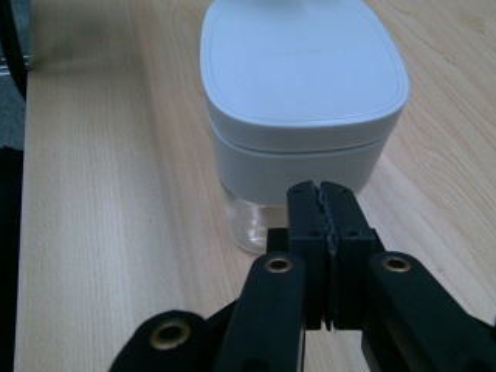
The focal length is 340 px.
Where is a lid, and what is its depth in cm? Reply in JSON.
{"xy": [304, 76], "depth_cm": 11.9}
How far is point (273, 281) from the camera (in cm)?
6.8
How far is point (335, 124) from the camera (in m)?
0.11
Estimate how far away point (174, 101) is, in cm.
25.8
